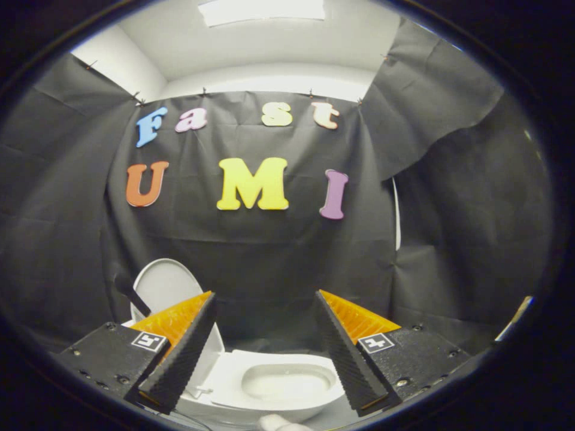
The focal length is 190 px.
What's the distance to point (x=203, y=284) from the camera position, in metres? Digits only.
0.98

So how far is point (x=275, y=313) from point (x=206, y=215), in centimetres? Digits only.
78

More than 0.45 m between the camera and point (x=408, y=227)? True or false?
true

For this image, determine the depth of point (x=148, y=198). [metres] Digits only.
0.98

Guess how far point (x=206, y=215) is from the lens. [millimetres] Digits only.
1019

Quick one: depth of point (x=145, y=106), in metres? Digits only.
1.03

